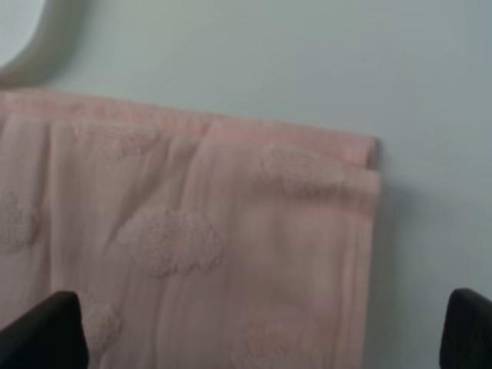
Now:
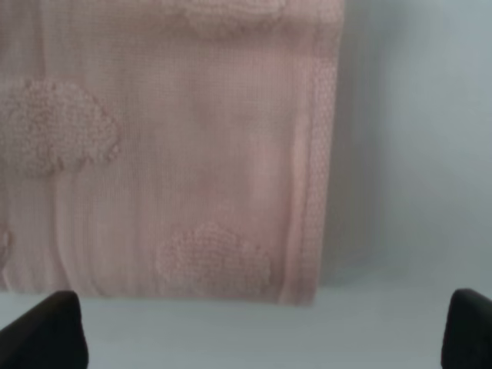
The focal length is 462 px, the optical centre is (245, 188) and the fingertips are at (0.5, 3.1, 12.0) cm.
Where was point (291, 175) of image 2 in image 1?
[341, 292]
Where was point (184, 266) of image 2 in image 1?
[253, 357]
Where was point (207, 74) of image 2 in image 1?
[288, 217]
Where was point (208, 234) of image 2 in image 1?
[276, 332]
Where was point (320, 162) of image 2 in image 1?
[361, 283]
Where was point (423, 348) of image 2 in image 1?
out of view
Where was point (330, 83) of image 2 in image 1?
[369, 232]
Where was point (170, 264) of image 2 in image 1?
[243, 355]
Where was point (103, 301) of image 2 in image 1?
out of view
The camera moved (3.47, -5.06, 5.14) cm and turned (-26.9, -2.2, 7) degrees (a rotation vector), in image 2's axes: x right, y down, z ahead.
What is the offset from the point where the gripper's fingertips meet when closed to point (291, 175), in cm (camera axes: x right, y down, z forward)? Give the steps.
In image 1: (341, 292)
Lens distortion: small
Without the rotation = (341, 292) rotated by (26.9, 2.2, -7) degrees = (360, 57)
Parallax in y = 57 - 175 = -118 px
Pixels from centre = 57 - 188 = -131 px
Depth = (focal length × move down - pixels from centre × move ahead) / parallax = (462 × (-5.06) - (-131) × 5.14) / (-118) = (-2337.72 - (-673.34)) / (-118) = -1664.38 / (-118) = 14.1 cm
Right of the camera = (x - centre x) × depth / focal length = (291 - 245) × 14.1 / 462 = 1.4 cm
Down from the camera = (y - centre y) × depth / focal length = (175 - 188) × 14.1 / 462 = -0.4 cm
From the fingertips = (right, down, depth) - fingertips = (1.4, -0.4, 14.1) - (0.5, 3.1, 12.0) = (0.9, -3.5, 2.1) cm
Is that point where the fingertips would close? no
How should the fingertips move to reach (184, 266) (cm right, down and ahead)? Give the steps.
In image 1: (253, 357)
Lens distortion: small
Without the rotation = (253, 357) rotated by (26.9, 2.2, -7) degrees = (277, 130)
Parallax in y = 130 - 266 = -136 px
Pixels from centre = 130 - 188 = -58 px
Depth = (focal length × move down - pixels from centre × move ahead) / parallax = (462 × (-5.06) - (-58) × 5.14) / (-136) = (-2337.72 - (-298.12)) / (-136) = -2039.6 / (-136) = 15.0 cm
Right of the camera = (x - centre x) × depth / focal length = (184 - 245) × 15.0 / 462 = -2.0 cm
Down from the camera = (y - centre y) × depth / focal length = (266 - 188) × 15.0 / 462 = 2.5 cm
From the fingertips = (right, down, depth) - fingertips = (-2.0, 2.5, 15.0) - (0.5, 3.1, 12.0) = (-2.5, -0.6, 3.0) cm
Is that point where the fingertips would close? no
